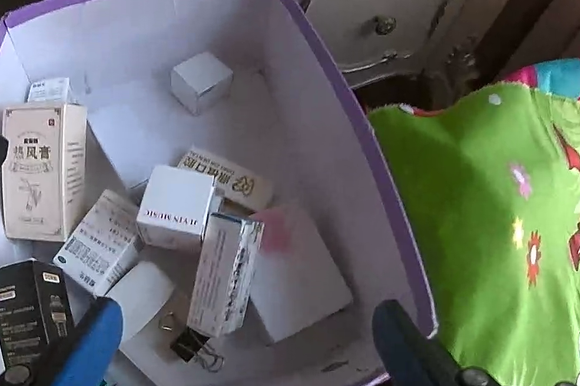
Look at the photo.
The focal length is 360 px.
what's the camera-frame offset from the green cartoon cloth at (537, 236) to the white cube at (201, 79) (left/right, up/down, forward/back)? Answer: Left: 21.5 centimeters, up: 12.9 centimeters and forward: 14.0 centimeters
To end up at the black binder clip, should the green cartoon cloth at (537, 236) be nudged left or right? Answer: Left
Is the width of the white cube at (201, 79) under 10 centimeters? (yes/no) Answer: Yes
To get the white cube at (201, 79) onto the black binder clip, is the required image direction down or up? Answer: Down
